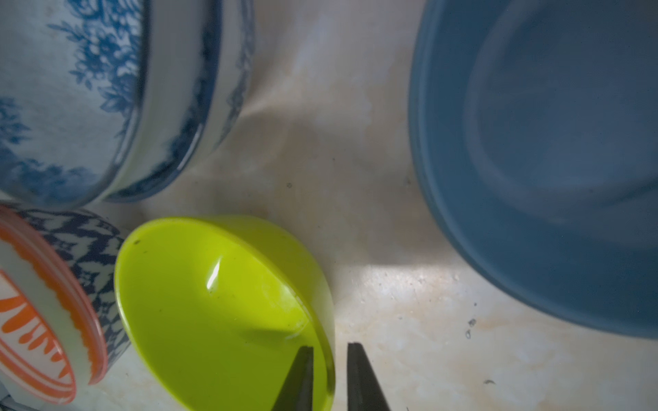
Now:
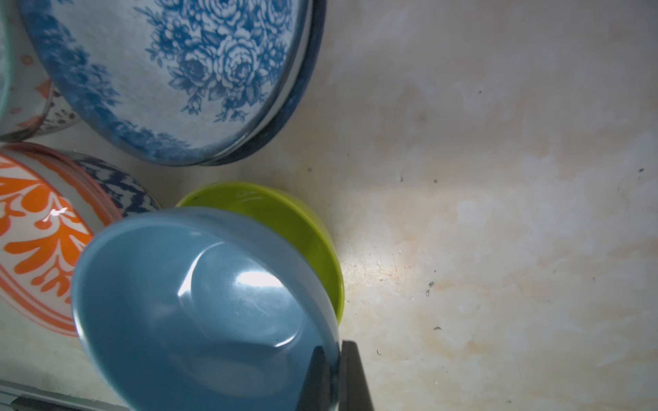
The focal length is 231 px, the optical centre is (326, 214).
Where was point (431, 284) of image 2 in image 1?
[472, 321]
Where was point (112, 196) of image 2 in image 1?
[59, 248]
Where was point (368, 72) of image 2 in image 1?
[343, 43]
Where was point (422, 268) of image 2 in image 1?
[455, 301]
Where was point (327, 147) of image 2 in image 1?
[305, 153]
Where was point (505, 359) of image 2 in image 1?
out of view
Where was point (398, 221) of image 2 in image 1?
[412, 238]
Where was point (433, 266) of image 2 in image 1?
[472, 297]
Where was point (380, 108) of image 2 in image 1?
[366, 89]
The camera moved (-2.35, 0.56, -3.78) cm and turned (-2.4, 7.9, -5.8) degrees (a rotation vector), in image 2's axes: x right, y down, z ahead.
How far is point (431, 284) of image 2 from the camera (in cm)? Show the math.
In image 1: (472, 321)
Lens distortion: small, but non-square pixels can throw off triangulation
Depth by eye ≈ 16.6 cm
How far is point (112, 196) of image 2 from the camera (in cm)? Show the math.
In image 1: (59, 248)
Lens distortion: small
With the camera's turn undone = (59, 248) rotated by (2.4, -7.9, 5.8) degrees = (-31, 210)
Shift in x = -31 - 112 = -143 px
Pixels from centre = -31 - 326 = -357 px
Depth = (focal length · move right - pixels from centre · move ahead) / shift = (231 · (-2.35) - (-357) · (-3.78)) / (-143) = (-542.85 - 1349.46) / (-143) = -1892.31 / (-143) = 13.2 cm
